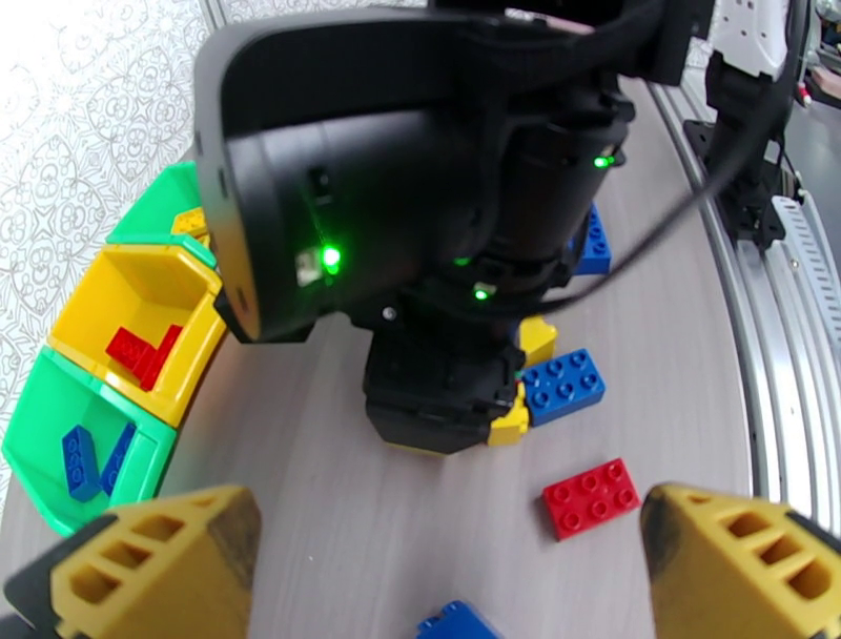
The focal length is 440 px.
In standard pixel coordinates, does the red lego seen at (597, 495) have a larger x-coordinate than the blue lego seen at (456, 622)?
Yes.
Which side edge of the image is the blue lego seen at (456, 622) not nearer to than the red lego seen at (597, 495), right or left?
Right.
